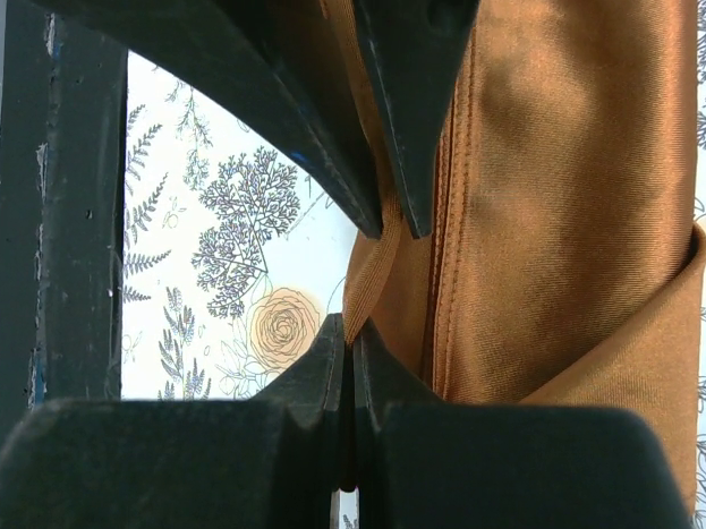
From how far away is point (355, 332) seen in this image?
0.123 meters

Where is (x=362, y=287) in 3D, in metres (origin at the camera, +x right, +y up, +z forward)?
(0.003, -0.007, 0.129)

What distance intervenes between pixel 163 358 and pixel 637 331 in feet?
0.700

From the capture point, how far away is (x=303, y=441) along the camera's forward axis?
0.139 ft

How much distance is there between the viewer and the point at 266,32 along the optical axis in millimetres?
71

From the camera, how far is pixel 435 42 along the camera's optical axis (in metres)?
0.072

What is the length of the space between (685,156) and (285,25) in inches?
5.13

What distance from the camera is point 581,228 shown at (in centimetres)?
15.1

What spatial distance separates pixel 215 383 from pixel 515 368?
0.461 feet

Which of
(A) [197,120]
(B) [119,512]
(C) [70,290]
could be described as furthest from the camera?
(C) [70,290]

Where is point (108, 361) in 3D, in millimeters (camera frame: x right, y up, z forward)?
(-139, -55, 252)

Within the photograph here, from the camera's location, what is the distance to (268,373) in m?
0.206

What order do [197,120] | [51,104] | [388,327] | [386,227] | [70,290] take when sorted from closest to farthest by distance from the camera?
[386,227], [388,327], [197,120], [70,290], [51,104]

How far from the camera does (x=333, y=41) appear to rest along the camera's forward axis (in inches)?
4.46

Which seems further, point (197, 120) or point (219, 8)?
point (197, 120)

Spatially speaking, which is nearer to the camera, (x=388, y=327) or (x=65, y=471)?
(x=65, y=471)

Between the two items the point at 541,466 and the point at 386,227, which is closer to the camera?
the point at 541,466

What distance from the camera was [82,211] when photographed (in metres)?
0.271

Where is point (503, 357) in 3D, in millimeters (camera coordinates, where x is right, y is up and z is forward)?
(54, -33, 159)

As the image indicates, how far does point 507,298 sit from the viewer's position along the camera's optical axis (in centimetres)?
16.0

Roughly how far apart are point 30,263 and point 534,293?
305 millimetres

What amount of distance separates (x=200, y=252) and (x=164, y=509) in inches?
8.29

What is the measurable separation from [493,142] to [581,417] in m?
0.148
